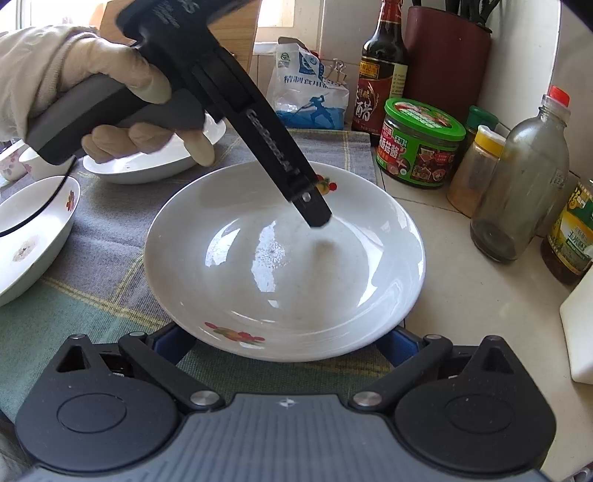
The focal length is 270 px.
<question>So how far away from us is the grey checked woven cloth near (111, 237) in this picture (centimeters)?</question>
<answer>about 20.2 cm</answer>
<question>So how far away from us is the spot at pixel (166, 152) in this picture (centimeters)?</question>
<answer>about 31.1 cm</answer>
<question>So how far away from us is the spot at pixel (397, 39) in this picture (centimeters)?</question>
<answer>about 25.9 cm</answer>
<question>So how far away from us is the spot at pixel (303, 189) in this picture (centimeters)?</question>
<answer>about 14.0 cm</answer>
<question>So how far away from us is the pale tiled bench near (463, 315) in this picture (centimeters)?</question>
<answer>about 16.8 cm</answer>
